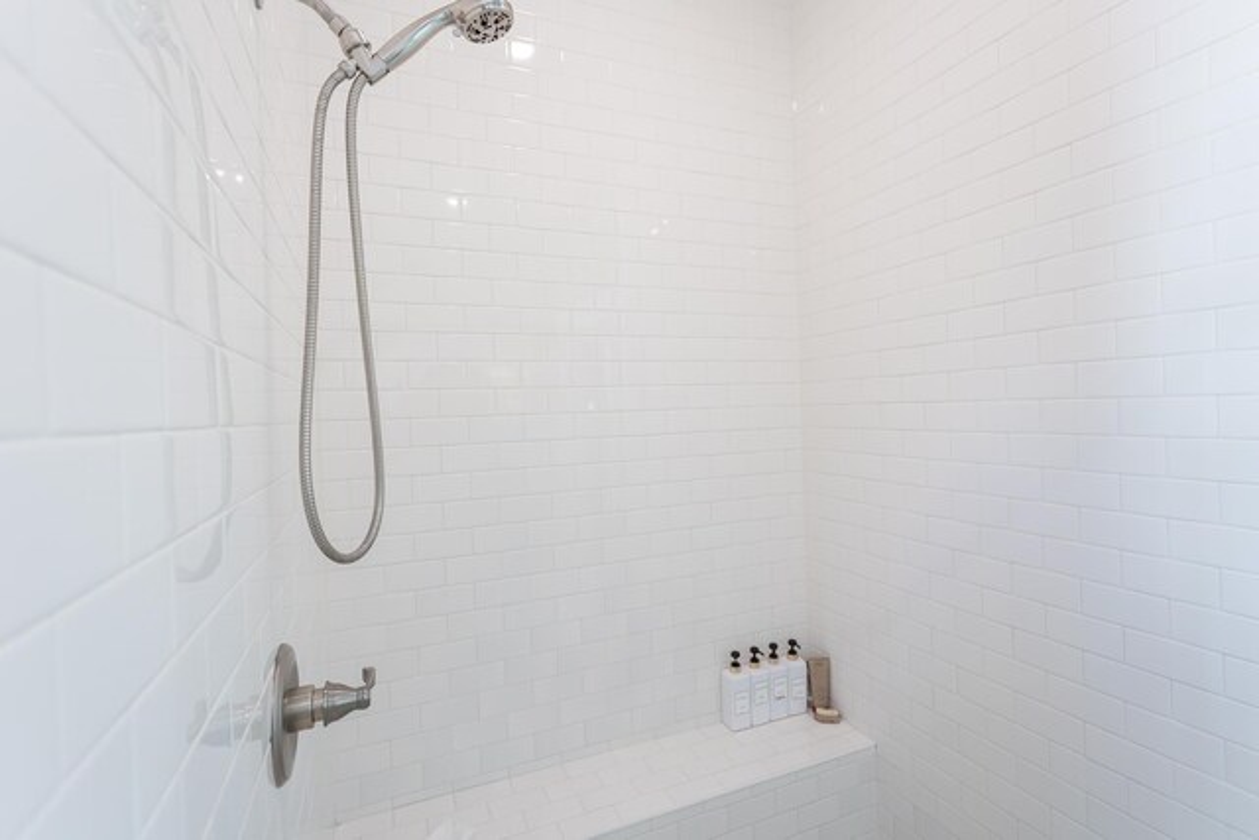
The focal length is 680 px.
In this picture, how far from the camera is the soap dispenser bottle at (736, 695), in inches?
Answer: 63.2
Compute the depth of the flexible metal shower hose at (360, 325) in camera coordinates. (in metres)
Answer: 1.168
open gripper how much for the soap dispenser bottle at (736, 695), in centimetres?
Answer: 6.5
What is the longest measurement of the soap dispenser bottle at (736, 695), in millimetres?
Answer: 185
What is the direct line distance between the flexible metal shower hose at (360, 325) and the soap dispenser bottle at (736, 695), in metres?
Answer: 1.161
